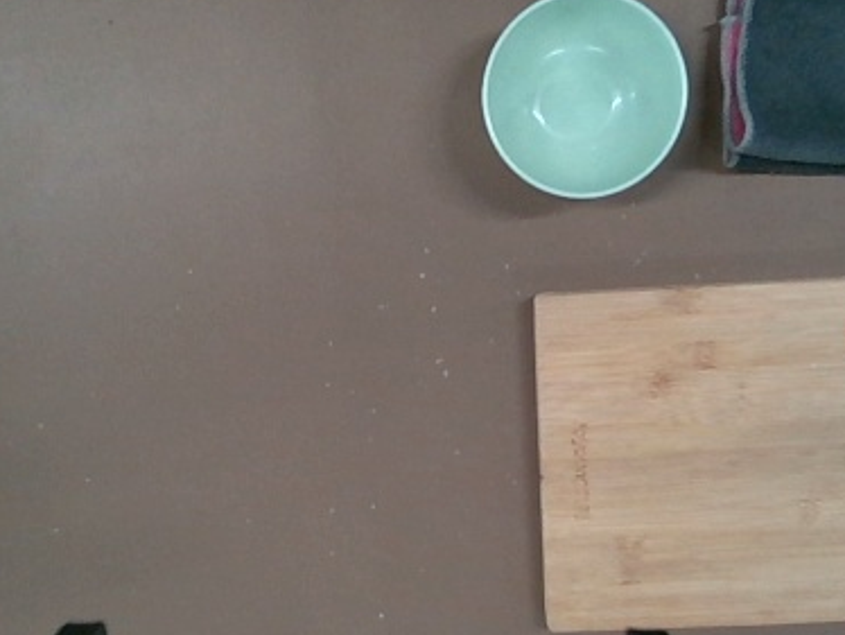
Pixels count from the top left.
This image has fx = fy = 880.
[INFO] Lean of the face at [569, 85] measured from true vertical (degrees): 81
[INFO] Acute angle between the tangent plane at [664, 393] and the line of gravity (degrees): 90
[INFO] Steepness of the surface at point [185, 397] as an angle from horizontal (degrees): 0
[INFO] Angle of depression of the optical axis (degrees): 81
